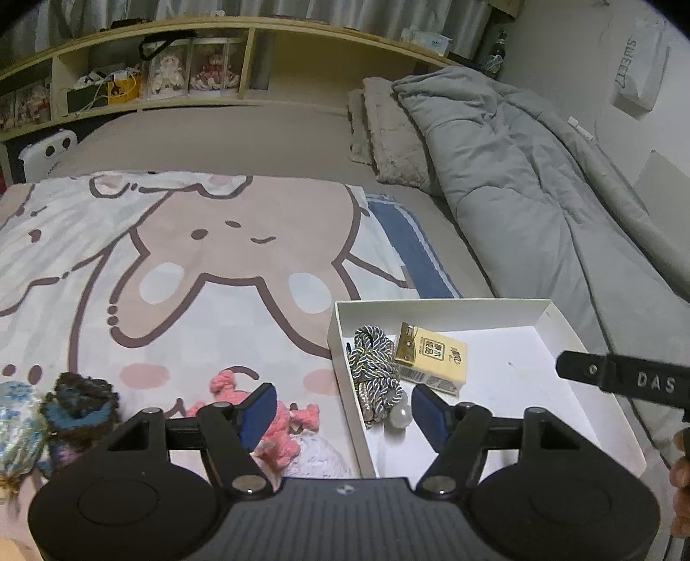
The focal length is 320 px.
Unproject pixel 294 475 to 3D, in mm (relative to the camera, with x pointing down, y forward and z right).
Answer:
(108, 196, -33)

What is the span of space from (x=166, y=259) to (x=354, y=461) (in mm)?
299

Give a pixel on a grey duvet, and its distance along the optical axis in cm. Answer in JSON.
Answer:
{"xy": [539, 194], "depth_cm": 50.4}

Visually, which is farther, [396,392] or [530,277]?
[530,277]

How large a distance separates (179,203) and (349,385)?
1.204 ft

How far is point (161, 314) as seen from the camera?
28.5cm

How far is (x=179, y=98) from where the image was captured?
0.752m

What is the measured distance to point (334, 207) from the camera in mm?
467

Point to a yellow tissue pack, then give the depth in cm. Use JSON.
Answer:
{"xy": [431, 358], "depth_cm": 29.4}

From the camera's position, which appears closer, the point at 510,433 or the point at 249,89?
the point at 510,433

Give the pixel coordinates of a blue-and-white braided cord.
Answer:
[374, 367]

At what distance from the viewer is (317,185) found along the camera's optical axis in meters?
0.502

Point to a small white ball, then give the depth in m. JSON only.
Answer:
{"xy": [399, 417], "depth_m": 0.237}

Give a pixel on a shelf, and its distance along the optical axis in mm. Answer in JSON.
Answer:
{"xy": [173, 78], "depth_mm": 727}

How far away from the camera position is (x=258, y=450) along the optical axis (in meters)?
0.197

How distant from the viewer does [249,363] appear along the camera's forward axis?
0.920ft

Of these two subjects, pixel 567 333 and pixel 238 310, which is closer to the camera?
pixel 238 310

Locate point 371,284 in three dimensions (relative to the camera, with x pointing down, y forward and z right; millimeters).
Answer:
(-37, 377, 32)

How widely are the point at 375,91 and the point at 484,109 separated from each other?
29.4 cm

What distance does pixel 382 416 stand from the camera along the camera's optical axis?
24.6 centimetres

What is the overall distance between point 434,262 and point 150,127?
0.768 metres

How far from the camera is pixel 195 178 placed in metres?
0.457

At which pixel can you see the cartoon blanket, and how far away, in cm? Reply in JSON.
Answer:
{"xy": [173, 259], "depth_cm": 33.6}
